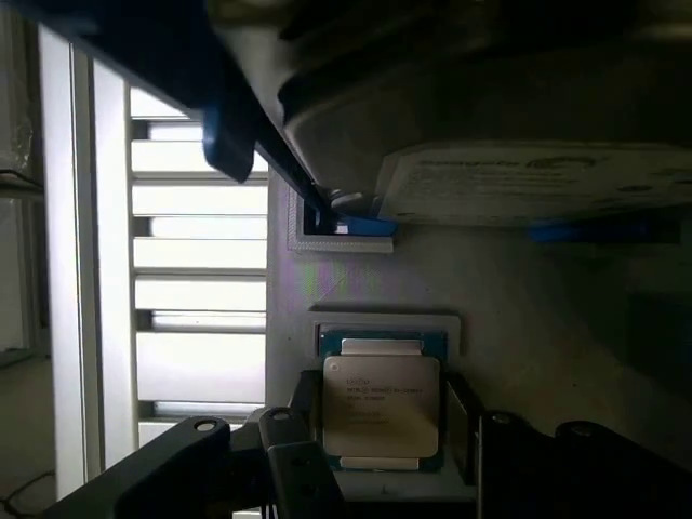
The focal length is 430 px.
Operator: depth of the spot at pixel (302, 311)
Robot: Around 6.7 inches.
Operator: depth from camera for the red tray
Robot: Not visible.
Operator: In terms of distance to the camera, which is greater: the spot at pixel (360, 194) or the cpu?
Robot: The cpu.
